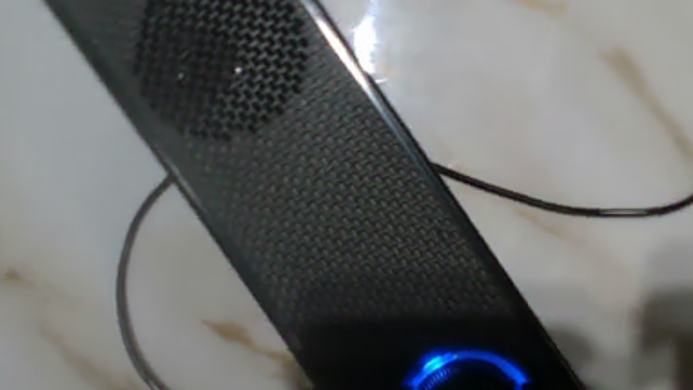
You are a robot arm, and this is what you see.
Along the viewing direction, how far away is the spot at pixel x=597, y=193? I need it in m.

0.270 metres

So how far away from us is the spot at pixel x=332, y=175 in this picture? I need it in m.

0.253 metres

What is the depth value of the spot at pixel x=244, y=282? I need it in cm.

25.5 centimetres

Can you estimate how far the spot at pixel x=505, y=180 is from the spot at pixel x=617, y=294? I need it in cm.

5.3 centimetres

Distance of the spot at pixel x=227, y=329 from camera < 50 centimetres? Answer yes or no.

yes

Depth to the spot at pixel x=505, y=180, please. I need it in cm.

27.0 centimetres

